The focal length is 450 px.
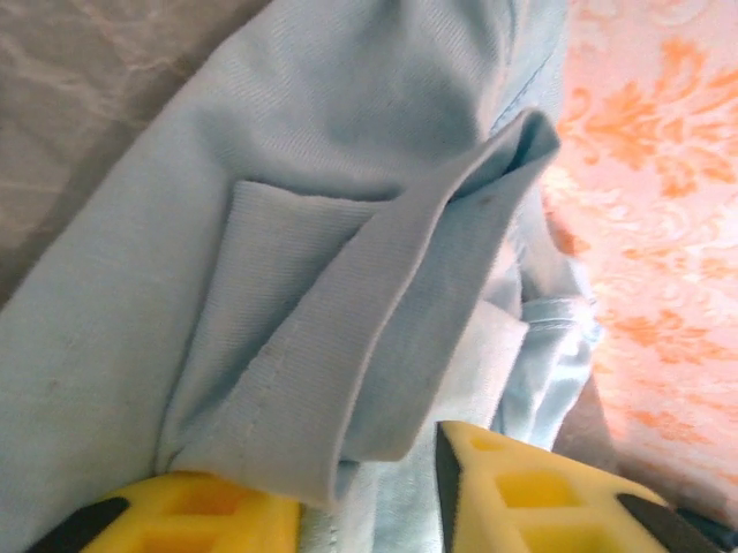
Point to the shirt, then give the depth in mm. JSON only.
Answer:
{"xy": [346, 265], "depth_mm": 74}

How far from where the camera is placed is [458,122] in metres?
0.087

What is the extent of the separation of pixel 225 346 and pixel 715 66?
137mm

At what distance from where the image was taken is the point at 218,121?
6.8 cm

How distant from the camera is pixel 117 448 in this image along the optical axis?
6.5cm

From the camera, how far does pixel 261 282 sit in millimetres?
73

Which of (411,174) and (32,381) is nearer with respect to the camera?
(32,381)

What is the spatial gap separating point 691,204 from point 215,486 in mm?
171

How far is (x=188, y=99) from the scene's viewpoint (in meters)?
0.064

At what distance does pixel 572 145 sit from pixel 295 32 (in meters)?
0.123

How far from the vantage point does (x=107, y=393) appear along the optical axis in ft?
0.207

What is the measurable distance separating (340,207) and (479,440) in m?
0.046

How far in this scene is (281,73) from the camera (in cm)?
7.3

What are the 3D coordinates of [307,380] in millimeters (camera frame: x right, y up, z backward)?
(-8, -15, -68)

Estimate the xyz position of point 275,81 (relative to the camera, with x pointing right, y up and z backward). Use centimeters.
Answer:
(-1.4, 3.1, -7.2)

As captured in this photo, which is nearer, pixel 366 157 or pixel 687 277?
pixel 366 157

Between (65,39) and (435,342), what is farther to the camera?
(435,342)

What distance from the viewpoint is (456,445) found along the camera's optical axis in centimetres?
7.5
